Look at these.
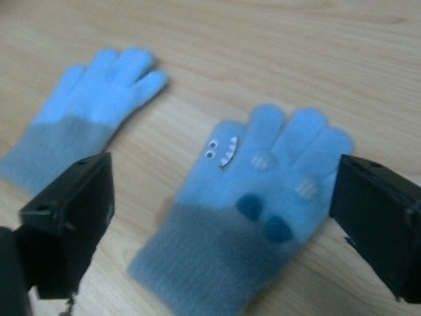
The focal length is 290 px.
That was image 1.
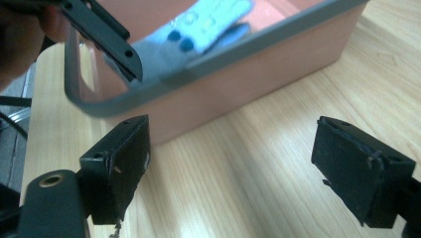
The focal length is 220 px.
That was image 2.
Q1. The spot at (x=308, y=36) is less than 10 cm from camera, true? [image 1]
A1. No.

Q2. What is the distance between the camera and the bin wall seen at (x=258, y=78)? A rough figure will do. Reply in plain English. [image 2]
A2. Approximately 19 cm.

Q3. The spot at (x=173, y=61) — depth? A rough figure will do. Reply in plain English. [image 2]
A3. Roughly 18 cm from the viewpoint.

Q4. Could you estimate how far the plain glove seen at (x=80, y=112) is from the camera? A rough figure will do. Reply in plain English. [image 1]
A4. I'd estimate 19 cm.

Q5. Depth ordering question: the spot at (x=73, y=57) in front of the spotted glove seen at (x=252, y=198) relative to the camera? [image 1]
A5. No.

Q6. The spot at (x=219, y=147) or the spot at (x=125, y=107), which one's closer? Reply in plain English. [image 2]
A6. The spot at (x=125, y=107), I think.

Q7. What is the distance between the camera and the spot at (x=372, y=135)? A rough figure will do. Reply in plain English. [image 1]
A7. The camera is 17 cm from the spot at (x=372, y=135).

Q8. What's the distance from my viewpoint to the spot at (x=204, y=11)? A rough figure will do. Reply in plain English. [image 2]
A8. The spot at (x=204, y=11) sits about 20 cm away.

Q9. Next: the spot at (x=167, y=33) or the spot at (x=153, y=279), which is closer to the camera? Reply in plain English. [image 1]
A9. The spot at (x=153, y=279) is closer to the camera.

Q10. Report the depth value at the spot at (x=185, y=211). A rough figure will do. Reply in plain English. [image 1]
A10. The depth is 16 cm.

